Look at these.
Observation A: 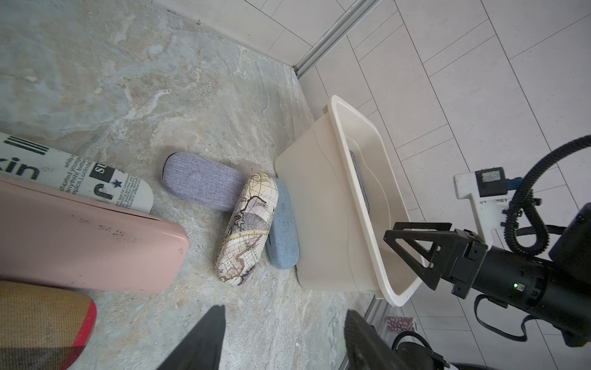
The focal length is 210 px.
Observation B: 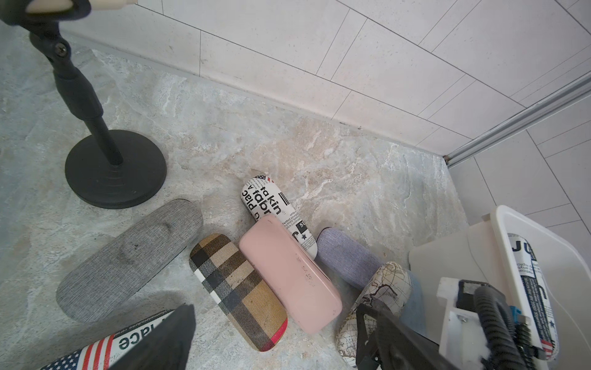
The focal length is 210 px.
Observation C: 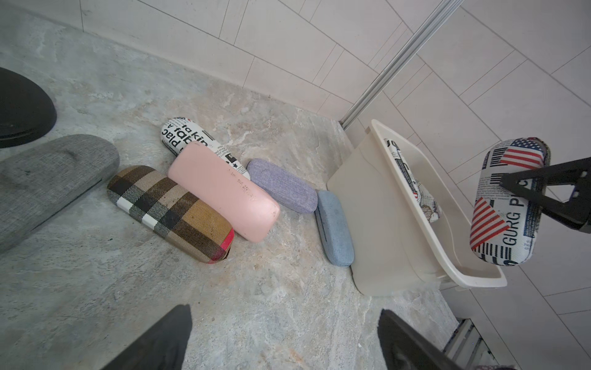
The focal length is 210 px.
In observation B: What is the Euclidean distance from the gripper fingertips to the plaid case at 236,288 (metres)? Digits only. 0.190
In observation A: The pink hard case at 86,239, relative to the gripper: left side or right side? left
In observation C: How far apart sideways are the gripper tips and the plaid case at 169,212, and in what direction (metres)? left: 0.143
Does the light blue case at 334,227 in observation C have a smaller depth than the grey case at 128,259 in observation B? no
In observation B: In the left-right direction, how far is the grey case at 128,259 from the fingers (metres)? left: 0.178
